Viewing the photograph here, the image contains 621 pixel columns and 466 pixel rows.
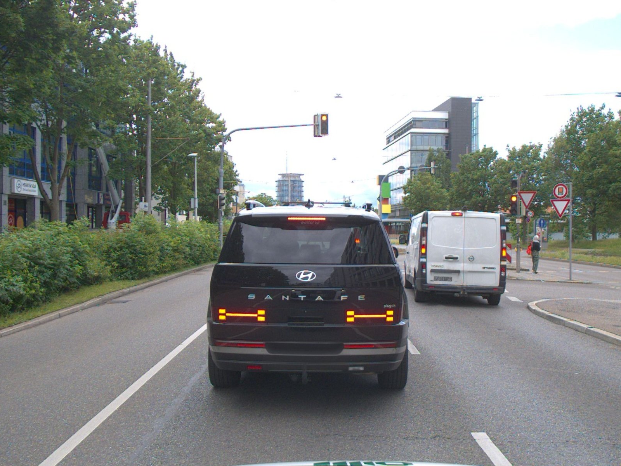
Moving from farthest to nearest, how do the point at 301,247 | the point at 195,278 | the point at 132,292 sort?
the point at 195,278, the point at 132,292, the point at 301,247

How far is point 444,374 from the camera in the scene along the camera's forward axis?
677 cm

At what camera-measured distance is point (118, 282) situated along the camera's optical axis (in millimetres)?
17031

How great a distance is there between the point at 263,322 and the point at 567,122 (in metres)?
65.9

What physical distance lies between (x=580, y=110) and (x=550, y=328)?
195 feet

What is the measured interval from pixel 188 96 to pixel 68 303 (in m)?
37.7

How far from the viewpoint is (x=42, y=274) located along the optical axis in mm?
12466

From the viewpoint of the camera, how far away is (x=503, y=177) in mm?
60553

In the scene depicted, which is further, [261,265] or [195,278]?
[195,278]

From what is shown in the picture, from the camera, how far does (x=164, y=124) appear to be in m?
42.3

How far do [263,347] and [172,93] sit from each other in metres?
47.9

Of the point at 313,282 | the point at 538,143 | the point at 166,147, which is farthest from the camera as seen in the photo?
the point at 538,143

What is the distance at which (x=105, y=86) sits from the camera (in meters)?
26.6

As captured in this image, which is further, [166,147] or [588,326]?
[166,147]

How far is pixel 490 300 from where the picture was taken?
538 inches

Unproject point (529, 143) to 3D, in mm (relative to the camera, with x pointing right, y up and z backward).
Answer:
(21497, 8363, -60756)

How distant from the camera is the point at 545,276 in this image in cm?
2534

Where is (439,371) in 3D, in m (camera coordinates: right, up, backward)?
(1.41, -1.44, -6.82)

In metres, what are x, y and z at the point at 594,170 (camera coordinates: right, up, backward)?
(20.45, 4.31, -44.54)

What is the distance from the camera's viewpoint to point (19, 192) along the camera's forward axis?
108 ft

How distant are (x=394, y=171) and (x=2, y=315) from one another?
128 feet

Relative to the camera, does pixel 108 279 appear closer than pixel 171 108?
Yes

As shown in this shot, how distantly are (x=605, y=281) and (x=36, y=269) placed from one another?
21065mm
